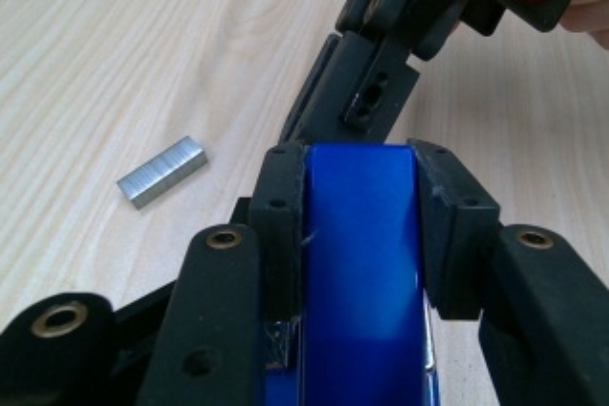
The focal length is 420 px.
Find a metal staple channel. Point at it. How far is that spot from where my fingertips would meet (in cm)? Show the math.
Where the fingertips would meet: pixel (364, 183), depth ≈ 11.2 cm
Metal staple channel: pixel (150, 180), depth ≈ 17.0 cm
Forward = object depth − fingertip depth = 17.0 − 11.2 = 5.8 cm
Right of the fingertips ≈ -8.2 cm
Down from the fingertips ≈ 0.0 cm
Straight-line distance = √(forward² + right² + down²) = √(5.8² + (-8.2)² + 0.0²) = 10.0 cm
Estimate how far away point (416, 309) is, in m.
0.072
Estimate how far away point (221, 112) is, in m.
0.202
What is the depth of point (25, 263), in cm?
15.8
